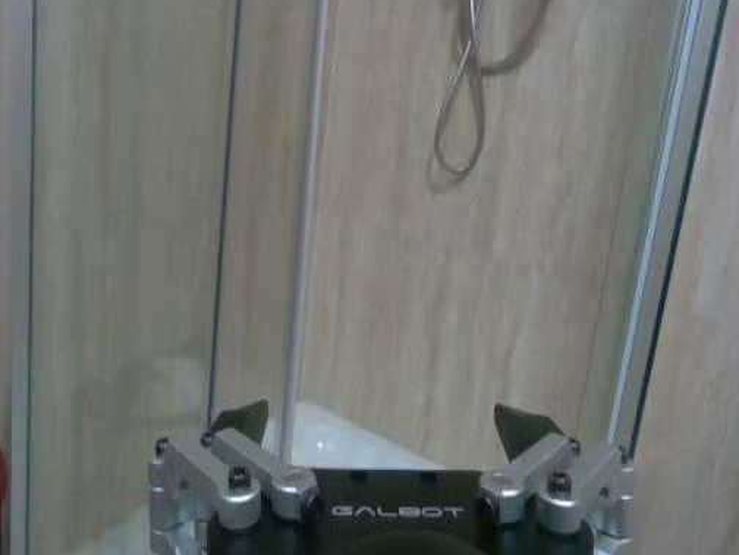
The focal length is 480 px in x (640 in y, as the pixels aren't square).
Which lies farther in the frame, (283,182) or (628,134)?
(628,134)

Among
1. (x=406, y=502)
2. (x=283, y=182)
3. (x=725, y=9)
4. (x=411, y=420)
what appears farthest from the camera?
(x=411, y=420)

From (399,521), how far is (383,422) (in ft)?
4.149

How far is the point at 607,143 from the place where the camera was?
1.095 metres

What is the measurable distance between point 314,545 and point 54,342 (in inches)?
28.84

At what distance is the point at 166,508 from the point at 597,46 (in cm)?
119.3

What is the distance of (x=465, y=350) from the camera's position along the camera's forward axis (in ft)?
4.158

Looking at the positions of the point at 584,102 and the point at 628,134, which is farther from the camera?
the point at 584,102

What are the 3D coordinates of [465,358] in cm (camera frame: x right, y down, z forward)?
(25.2, 16.0, 126.9)

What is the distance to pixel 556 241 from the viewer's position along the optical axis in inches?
45.57

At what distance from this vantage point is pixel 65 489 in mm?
773

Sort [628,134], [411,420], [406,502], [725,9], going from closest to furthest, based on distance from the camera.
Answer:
[406,502] < [725,9] < [628,134] < [411,420]

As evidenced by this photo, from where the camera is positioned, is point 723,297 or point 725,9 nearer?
point 725,9

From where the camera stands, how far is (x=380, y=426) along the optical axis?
1384 millimetres

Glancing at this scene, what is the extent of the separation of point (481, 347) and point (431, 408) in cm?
19.2

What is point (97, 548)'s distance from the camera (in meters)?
0.834

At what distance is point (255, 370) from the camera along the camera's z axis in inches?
23.18

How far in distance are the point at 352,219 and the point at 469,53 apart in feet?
1.493

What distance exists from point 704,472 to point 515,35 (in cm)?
85.9

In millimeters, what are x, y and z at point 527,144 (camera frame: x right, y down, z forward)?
(384, -243, 1164)

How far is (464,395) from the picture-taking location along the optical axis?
1.278m

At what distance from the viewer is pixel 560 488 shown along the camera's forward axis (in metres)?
0.141

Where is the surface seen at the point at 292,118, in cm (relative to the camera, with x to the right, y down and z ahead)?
(-8.5, -13.1, 51.6)
